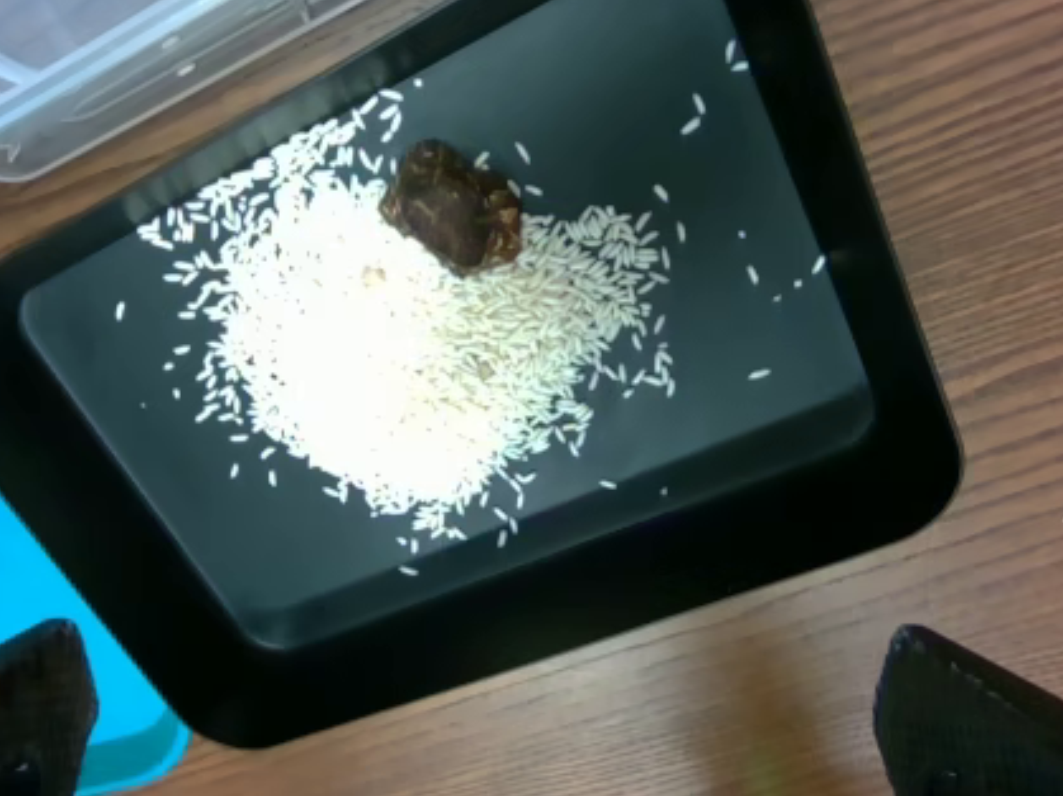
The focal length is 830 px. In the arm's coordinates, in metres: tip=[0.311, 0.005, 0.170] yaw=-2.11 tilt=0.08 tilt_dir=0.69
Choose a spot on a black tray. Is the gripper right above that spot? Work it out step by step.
Black tray: at (805, 462)
Spot straight below the gripper: (526, 260)
Error right in the picture: about 0.095 m
Error up in the picture: about -0.068 m
Picture right, in the arm's axes = (cos(yaw), sin(yaw)) = (cos(-2.11), sin(-2.11)) = (-0.513, -0.858)
Picture up, in the arm's axes = (-sin(yaw), cos(yaw)) = (0.858, -0.513)
Move = error right * picture right + error up * picture up = 0.095 * (-0.513, -0.858) + (-0.068) * (0.858, -0.513) = (-0.107, -0.047) m
Target = tip + move = (0.311, 0.005) + (-0.107, -0.047) = (0.204, -0.042) m
Distance to move = sqrt((-0.107)^2 + (-0.047)^2) = 0.117 m
Lined up (within 0.02 m)? 0.117 >= 0.02, so no
